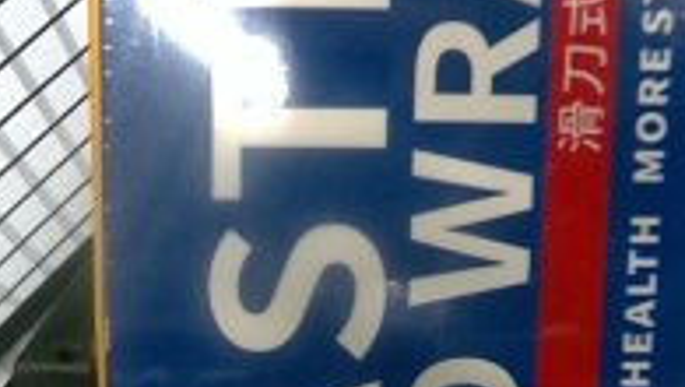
Could you check if the spot at (321, 68) is closer to the camera than 3 in? Write 1 for yes and 0 for no. 1
Where in the image can you see the box? (419, 191)
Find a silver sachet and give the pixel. I can't find the silver sachet in this picture.
